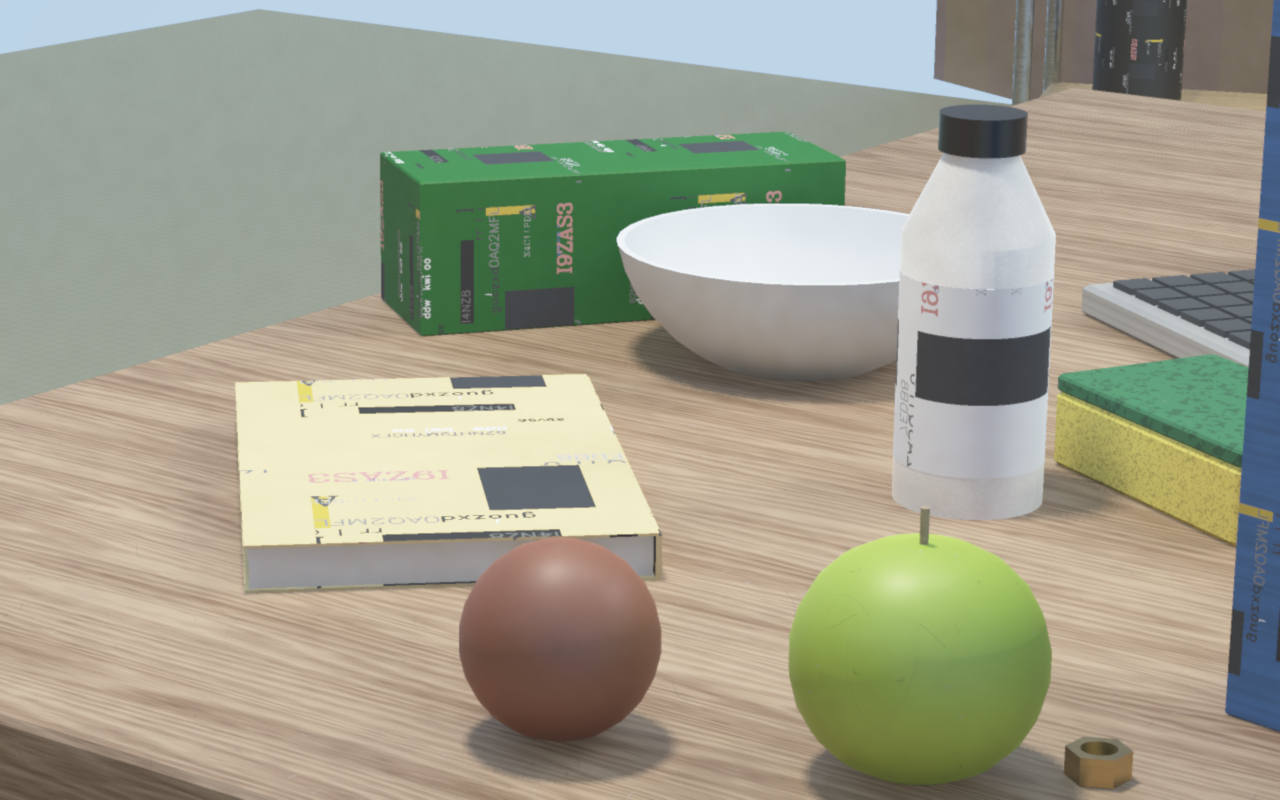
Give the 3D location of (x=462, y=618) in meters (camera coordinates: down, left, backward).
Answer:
(0.061, 0.049, -0.862)

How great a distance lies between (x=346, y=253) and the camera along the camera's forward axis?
4881 mm

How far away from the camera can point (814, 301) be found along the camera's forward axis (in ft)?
3.91

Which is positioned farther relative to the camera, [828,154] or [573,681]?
[828,154]

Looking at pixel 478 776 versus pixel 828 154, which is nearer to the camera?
pixel 478 776

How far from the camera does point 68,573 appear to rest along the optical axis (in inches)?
39.53

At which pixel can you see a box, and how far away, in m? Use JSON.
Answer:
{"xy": [563, 221], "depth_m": 1.308}

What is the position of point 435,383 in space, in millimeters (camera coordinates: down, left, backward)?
(-6, 77, -1171)

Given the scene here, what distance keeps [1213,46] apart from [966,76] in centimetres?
78.0

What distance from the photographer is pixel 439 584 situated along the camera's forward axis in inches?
39.19

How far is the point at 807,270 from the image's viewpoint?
52.11 inches

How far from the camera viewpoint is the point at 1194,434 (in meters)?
1.06

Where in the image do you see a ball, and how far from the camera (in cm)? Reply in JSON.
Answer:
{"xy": [560, 639], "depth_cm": 84.0}

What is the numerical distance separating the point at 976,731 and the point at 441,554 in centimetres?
23.8

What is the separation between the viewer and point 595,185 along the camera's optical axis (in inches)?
51.52

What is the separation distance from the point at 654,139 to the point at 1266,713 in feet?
1.84

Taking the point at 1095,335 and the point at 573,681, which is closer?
the point at 573,681

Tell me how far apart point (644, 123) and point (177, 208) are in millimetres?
1131

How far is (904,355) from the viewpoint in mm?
1072
